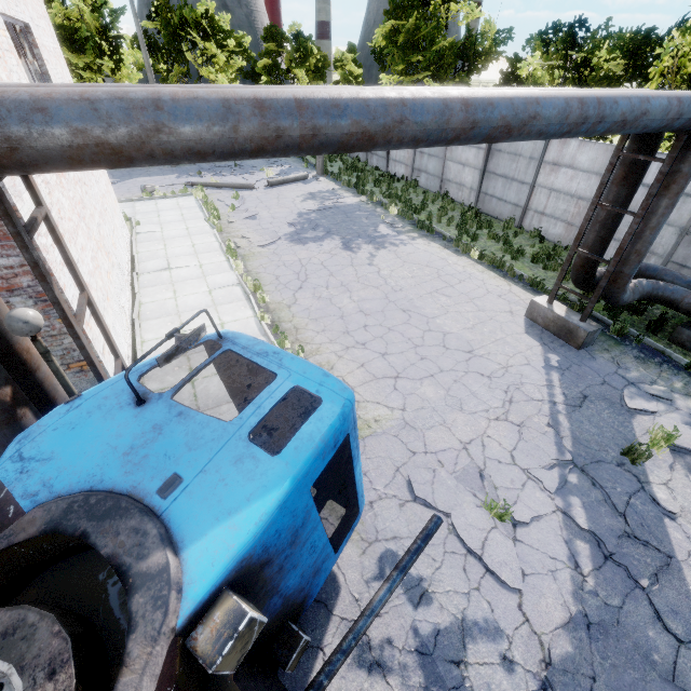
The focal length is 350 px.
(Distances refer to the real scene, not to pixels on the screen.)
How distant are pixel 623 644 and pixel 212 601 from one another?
5.19m

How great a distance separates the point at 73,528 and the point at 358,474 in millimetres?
2679

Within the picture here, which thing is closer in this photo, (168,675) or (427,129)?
(168,675)

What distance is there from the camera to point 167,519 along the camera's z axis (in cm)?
240

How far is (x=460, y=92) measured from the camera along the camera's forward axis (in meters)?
4.02

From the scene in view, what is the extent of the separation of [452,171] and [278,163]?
13.4m

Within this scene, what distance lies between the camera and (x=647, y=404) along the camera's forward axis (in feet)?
24.5

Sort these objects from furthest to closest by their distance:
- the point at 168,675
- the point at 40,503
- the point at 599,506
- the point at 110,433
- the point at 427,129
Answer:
the point at 599,506
the point at 427,129
the point at 110,433
the point at 40,503
the point at 168,675

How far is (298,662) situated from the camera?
3857mm

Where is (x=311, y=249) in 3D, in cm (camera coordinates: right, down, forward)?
(-133, -375, 1355)

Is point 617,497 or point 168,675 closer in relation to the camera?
point 168,675

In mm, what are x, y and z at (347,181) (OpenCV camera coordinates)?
(98, -9920, 20953)

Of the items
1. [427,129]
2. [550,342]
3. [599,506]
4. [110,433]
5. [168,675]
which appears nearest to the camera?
[168,675]

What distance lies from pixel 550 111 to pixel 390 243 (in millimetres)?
9813

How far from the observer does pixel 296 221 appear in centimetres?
1583

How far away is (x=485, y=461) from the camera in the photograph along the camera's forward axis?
6324 mm

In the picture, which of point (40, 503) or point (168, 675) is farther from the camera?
point (40, 503)

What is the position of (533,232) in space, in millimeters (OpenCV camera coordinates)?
(8124, -4865, 14898)

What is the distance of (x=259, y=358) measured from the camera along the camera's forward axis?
3.41 meters

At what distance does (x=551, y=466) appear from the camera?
20.4 ft

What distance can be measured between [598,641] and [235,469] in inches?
204

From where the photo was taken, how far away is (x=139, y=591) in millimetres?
2074

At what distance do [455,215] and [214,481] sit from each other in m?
17.7
